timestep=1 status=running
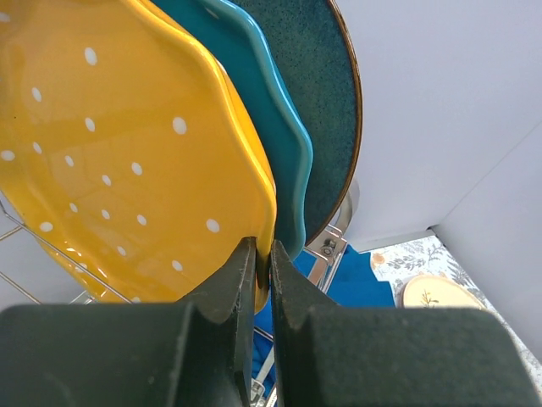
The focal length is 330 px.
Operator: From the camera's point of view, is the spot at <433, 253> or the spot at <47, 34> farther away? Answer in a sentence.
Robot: I think the spot at <433, 253>.
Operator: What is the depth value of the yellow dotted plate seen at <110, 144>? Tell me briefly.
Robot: 6.4 inches.
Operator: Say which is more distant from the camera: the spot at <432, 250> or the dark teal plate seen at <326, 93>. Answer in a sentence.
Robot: The spot at <432, 250> is the more distant one.
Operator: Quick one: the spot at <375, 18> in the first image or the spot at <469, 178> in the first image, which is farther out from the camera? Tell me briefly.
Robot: Farther: the spot at <469, 178> in the first image
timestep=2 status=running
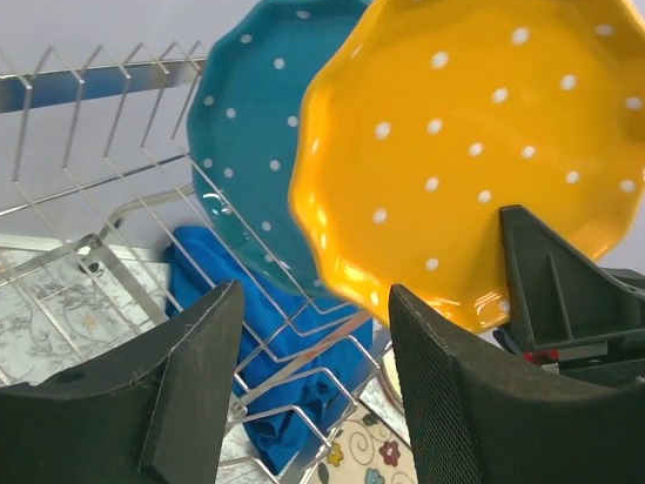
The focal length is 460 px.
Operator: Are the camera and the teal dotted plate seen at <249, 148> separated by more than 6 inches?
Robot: Yep.
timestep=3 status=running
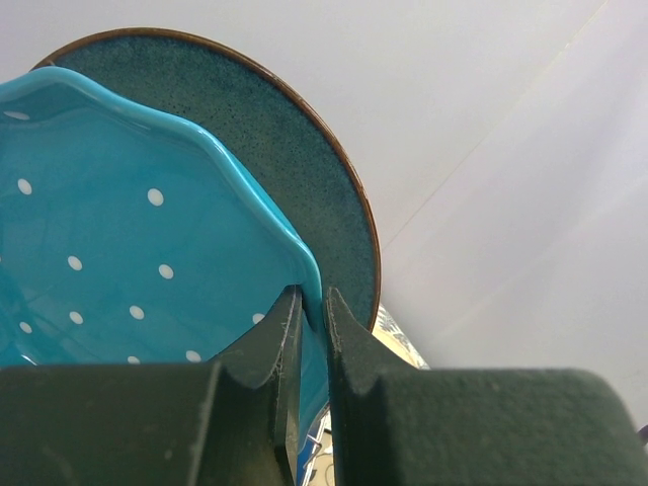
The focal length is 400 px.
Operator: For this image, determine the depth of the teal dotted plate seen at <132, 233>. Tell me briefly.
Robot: 6.1 inches, roughly.
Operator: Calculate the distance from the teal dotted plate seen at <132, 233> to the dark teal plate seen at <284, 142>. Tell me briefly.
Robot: approx 2.7 inches
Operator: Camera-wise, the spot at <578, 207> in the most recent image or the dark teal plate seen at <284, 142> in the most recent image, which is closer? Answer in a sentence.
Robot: That would be the dark teal plate seen at <284, 142> in the most recent image.
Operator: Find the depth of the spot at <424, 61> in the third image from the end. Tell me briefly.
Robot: Somewhere near 17.1 inches.
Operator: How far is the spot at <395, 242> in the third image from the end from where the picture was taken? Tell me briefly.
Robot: 30.9 inches from the camera.
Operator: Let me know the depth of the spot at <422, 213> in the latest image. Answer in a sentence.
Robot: The camera is 35.5 inches from the spot at <422, 213> in the latest image.
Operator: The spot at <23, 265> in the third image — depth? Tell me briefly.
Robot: Looks like 6.7 inches.
